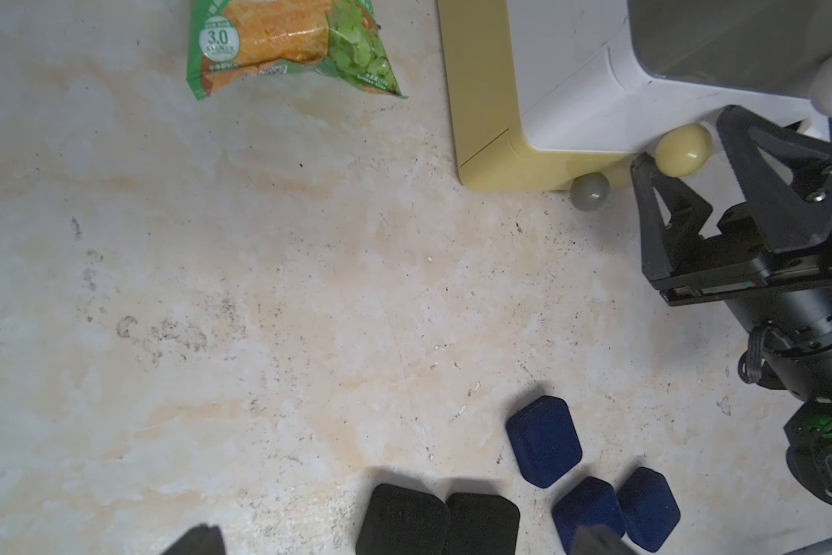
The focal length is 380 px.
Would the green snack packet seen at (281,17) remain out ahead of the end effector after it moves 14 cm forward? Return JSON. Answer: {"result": true}
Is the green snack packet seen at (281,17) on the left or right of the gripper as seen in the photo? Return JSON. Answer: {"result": "left"}
